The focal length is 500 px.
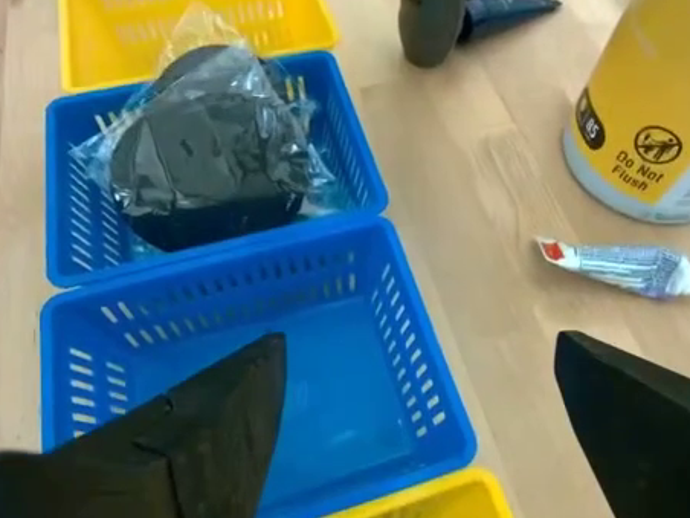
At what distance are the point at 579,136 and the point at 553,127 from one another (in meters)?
0.042

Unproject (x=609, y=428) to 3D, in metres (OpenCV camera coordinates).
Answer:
(0.046, 0.029, 0.082)

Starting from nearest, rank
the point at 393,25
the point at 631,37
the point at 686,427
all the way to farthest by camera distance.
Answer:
the point at 686,427
the point at 631,37
the point at 393,25

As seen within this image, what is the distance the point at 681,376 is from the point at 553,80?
32.6 cm

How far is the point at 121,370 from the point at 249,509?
180 millimetres

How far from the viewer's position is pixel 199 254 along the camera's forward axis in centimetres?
21.8

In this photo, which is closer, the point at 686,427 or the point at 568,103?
the point at 686,427

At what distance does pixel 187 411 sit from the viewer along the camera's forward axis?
6.9cm

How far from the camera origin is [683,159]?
24.3 cm

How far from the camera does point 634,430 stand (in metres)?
0.076

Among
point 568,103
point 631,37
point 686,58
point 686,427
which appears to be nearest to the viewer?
point 686,427

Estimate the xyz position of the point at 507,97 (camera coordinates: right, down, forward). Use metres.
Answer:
(0.115, -0.114, 0.343)

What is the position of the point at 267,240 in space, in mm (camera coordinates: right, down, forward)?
(-34, -8, 221)

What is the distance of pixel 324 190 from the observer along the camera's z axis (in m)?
0.265

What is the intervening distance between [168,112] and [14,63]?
20.3 cm

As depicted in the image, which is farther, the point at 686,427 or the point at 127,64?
the point at 127,64

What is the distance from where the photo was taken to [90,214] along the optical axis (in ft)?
0.831

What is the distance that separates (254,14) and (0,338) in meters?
0.264

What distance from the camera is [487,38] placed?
14.66 inches

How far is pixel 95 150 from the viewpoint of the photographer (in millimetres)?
251

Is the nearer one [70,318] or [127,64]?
[70,318]

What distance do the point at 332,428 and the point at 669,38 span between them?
0.780 feet

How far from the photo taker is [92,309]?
0.217 meters
